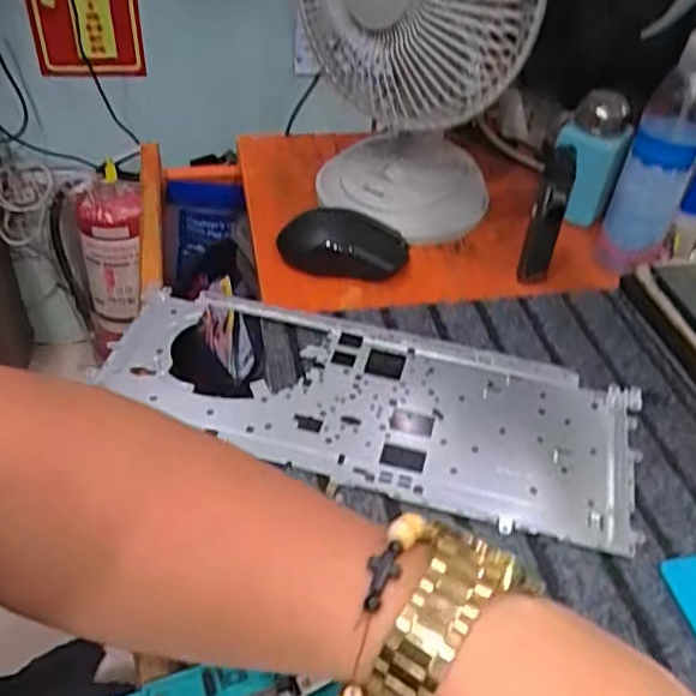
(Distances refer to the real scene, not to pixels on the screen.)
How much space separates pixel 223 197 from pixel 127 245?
73.1 centimetres

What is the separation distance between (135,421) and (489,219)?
1.367 feet

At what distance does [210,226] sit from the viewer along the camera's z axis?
760 mm

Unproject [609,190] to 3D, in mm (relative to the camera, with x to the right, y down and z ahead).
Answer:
(217, -131, 580)

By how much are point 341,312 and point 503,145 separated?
36.6 cm

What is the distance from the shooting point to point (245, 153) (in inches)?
28.34

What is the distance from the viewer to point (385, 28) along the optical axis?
51.3 centimetres

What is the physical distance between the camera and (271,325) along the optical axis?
0.502m

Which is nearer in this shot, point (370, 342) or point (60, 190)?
point (370, 342)

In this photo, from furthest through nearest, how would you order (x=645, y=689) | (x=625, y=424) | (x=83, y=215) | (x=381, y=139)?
(x=83, y=215)
(x=381, y=139)
(x=625, y=424)
(x=645, y=689)

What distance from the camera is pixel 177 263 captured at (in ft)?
2.589

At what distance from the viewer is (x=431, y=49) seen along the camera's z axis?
0.535 meters

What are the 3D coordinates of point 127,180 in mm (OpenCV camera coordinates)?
(-460, -350, 1459)

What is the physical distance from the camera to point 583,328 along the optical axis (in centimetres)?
51.8

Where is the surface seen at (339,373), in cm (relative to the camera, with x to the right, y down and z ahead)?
(-0.6, 1.7, 46.4)

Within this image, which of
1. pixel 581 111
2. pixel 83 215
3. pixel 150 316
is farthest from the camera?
pixel 83 215

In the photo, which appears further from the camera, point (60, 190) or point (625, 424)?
point (60, 190)

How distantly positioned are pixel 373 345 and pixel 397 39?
0.232 meters

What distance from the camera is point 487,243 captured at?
1.947 ft

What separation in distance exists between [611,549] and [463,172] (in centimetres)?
37.1

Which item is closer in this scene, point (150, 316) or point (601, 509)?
point (601, 509)

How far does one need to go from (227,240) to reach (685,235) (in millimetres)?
437

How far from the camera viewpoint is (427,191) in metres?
0.618
